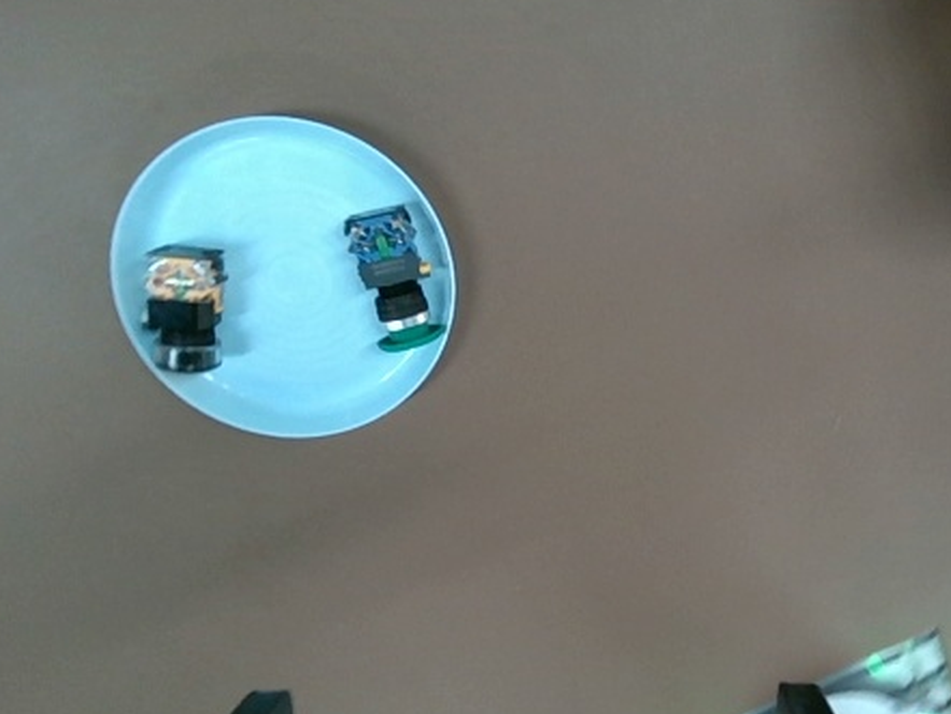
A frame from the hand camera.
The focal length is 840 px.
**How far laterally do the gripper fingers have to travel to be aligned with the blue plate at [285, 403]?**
Left by 177 millimetres

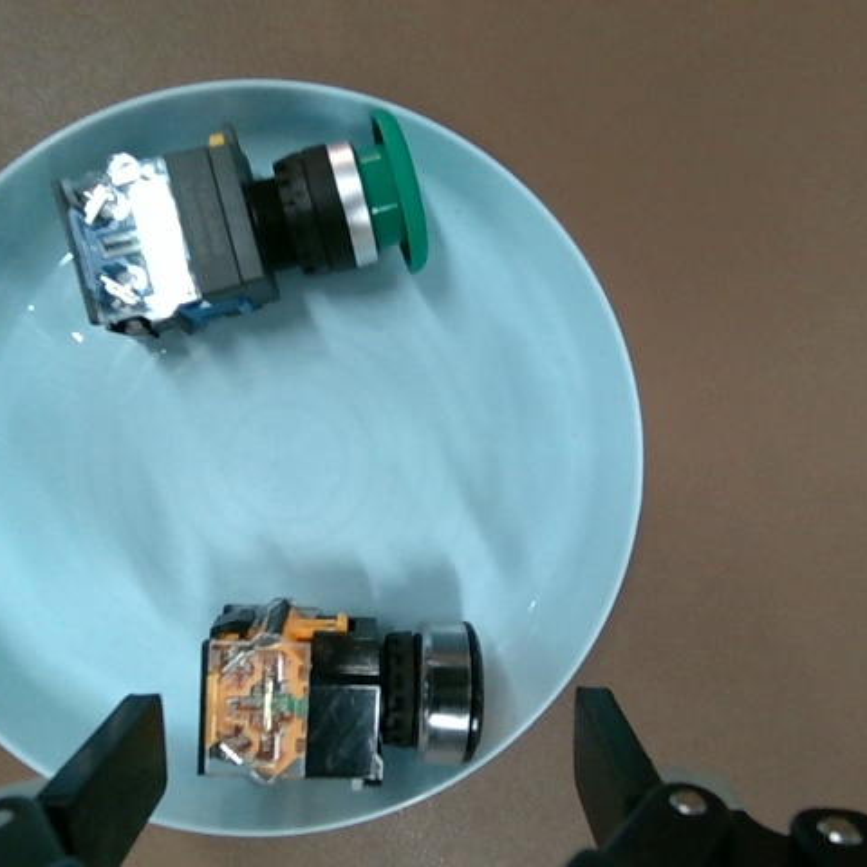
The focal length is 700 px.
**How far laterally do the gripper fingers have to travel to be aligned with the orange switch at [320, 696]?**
Left by 13 millimetres

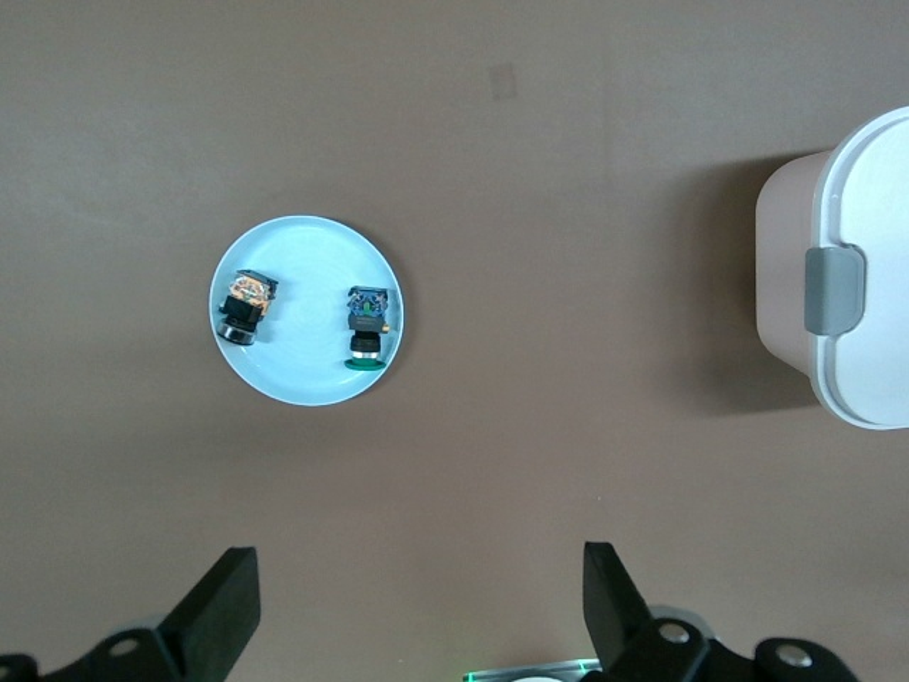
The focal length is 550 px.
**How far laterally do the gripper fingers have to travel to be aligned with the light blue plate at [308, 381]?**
Left by 142 millimetres

